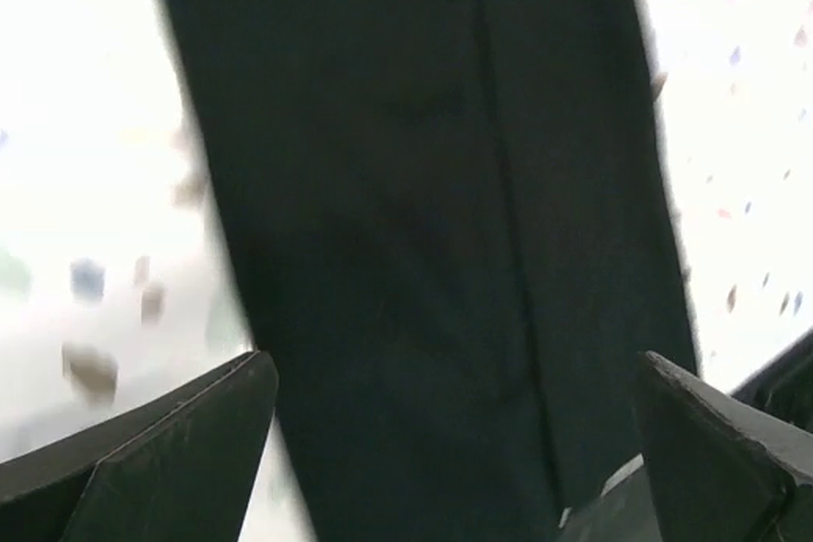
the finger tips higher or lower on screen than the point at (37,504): higher
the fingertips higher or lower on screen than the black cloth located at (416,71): lower
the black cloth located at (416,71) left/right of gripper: left
